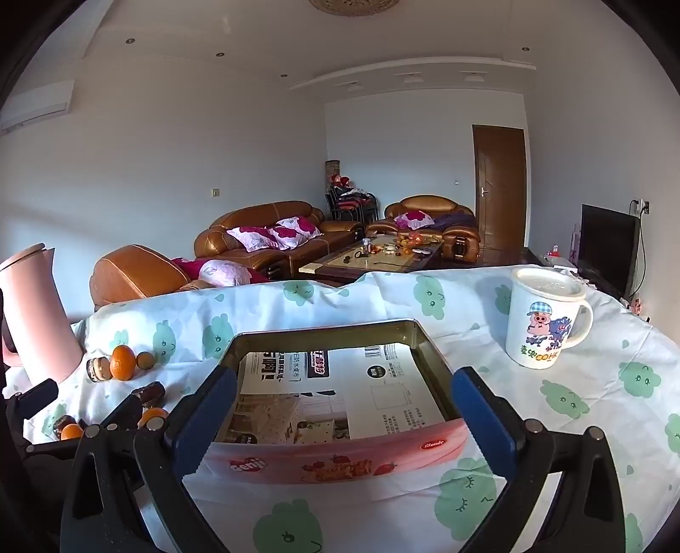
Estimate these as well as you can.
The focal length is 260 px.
camera proximity the spot at pixel 143,261 vs the spot at pixel 506,200: The spot at pixel 143,261
the spot at pixel 236,111 z distance from camera: 8.2 ft
farther from lens, the spot at pixel 317,95 or the spot at pixel 482,332: The spot at pixel 317,95
